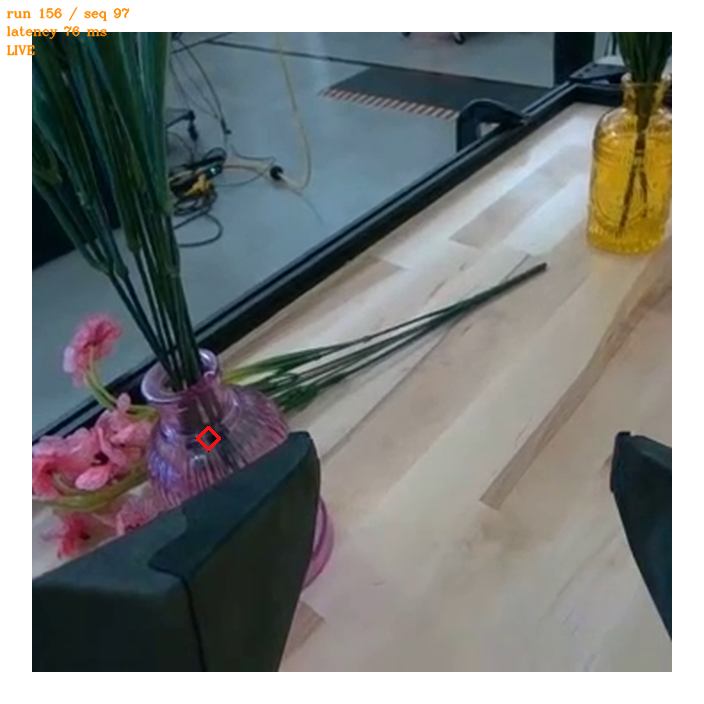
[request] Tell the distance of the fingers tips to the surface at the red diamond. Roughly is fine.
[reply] roughly 15 centimetres
